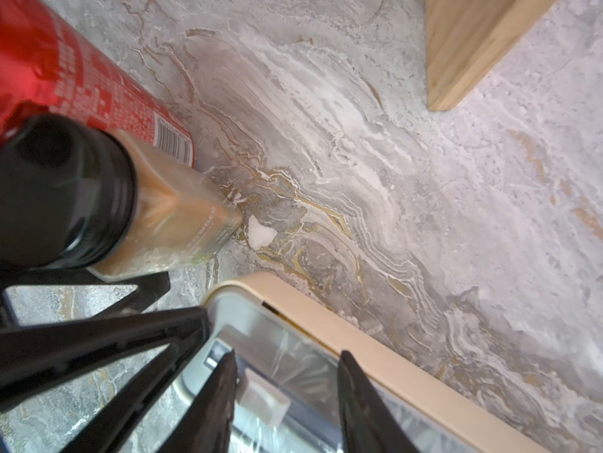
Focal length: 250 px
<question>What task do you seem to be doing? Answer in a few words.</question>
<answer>Possibly reaching for the clear container</answer>
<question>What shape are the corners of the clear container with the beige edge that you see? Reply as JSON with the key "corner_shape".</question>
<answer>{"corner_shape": "rounded"}</answer>
<question>Compute the depth difference, the surface at [420, 153] minus the surface at [245, 335]. In inches, please.</question>
<answer>2.4 inches</answer>
<question>What's the distance to the point near [307, 372] from the camera position (inches)?</question>
<answer>4.0 inches</answer>
<question>I need to know which of the surface at [196, 78] and the black-capped bottle near [55, 187] is farther from the camera.</question>
<answer>the surface at [196, 78]</answer>
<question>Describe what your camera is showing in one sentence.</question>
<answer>A black gripper is over a clear-topped container with a beige edge on a grey marbled surface, with a black-capped bottle and a red can to the left and a piece of wood at the top.</answer>
<question>Please report the distance between the lens and the red can near [51, 70]. In inches, please.</question>
<answer>3.0 inches</answer>
